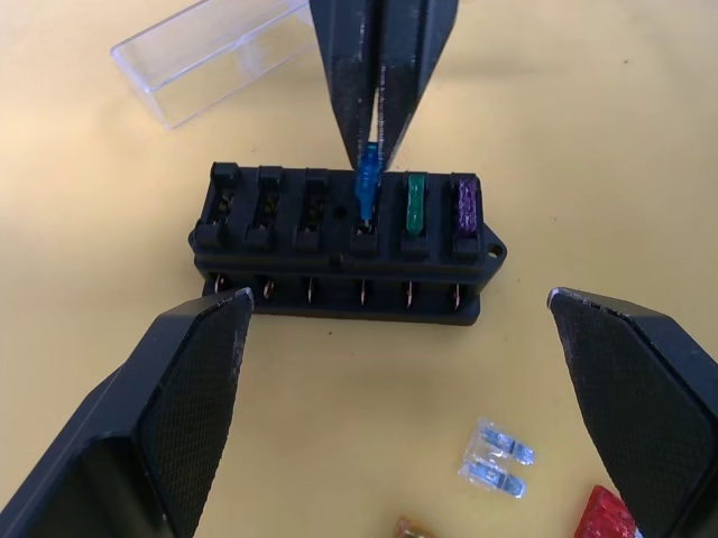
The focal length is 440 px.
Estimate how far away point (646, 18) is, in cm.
20.8
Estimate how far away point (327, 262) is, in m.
0.13
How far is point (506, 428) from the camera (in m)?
0.13
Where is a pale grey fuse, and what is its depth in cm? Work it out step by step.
Pixel: (495, 458)
Edges: (490, 486), (508, 434)
Apparent size = √((508 − 490)² + (486 − 434)²) = 55 px
Actual size ≈ 1.5 cm
Depth = focal length × actual size / apparent size = 440 × 1.5 / 55 = 12.0 cm
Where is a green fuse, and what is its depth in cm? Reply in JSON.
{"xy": [414, 204], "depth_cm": 13.1}
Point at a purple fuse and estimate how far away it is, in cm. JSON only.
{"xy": [466, 206], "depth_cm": 13.1}
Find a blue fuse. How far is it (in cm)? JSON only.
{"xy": [367, 191], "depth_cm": 12.5}
